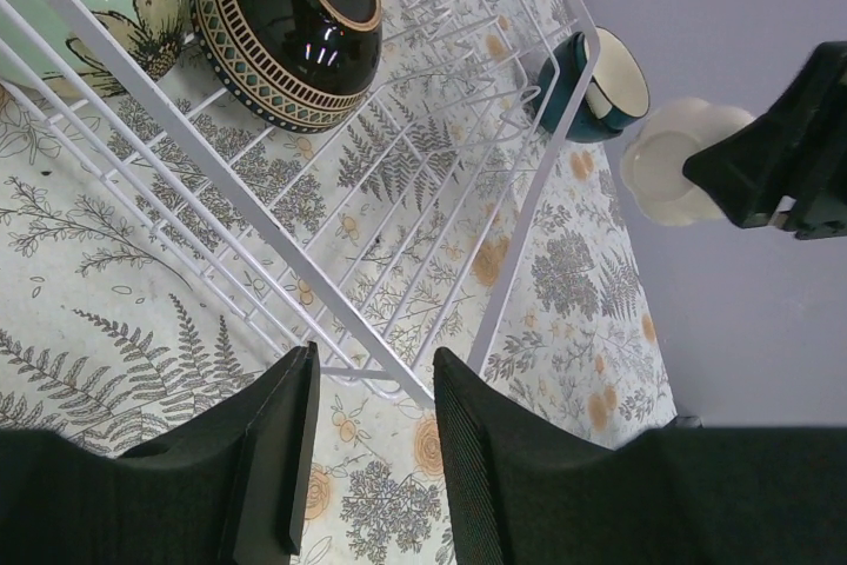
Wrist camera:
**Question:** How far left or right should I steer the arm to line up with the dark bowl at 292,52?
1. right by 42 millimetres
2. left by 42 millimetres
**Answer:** 2

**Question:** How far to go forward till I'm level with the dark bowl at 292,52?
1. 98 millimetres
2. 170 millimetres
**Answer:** 2

